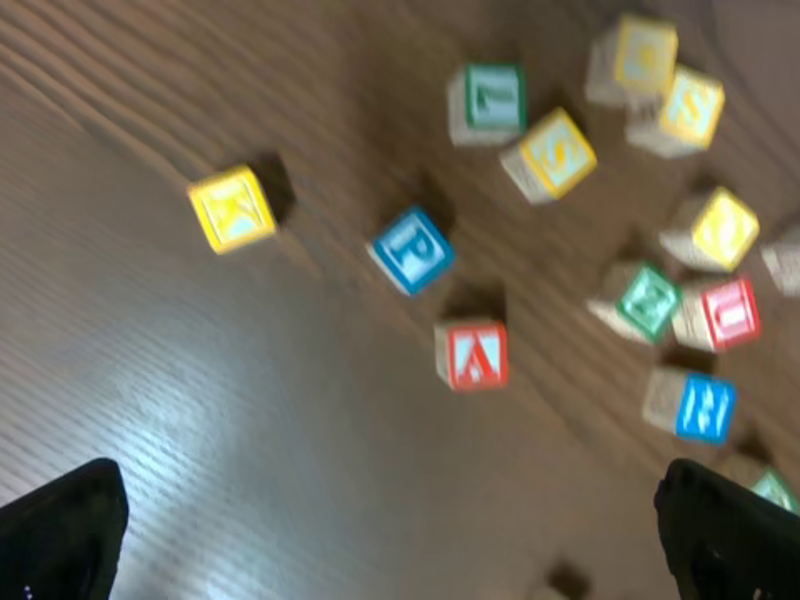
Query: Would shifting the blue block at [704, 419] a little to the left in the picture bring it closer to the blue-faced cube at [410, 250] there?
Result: yes
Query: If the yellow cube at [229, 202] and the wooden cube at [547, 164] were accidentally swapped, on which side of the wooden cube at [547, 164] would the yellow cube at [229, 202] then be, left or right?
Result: right
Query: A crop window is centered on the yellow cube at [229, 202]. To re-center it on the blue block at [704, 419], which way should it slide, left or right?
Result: right
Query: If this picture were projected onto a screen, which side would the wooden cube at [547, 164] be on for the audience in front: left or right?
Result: right
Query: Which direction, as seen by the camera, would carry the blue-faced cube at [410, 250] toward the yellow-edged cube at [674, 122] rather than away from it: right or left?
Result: right
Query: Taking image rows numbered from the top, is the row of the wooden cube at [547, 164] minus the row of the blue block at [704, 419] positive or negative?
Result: negative
